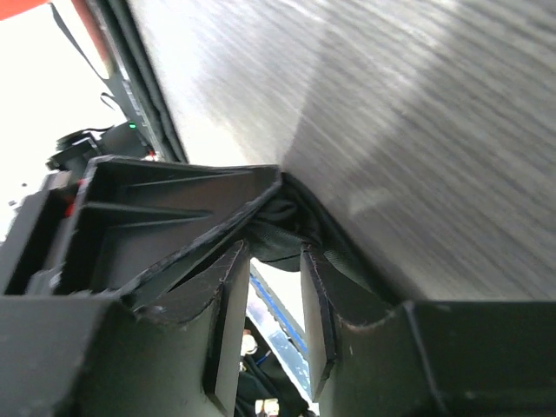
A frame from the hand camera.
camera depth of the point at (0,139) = 72 centimetres
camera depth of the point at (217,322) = 8 centimetres
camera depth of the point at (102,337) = 3 centimetres
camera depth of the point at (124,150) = 51 centimetres
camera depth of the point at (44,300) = 4 centimetres
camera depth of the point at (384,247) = 12 centimetres
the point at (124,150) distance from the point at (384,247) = 49 centimetres
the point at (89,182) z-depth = 14 centimetres
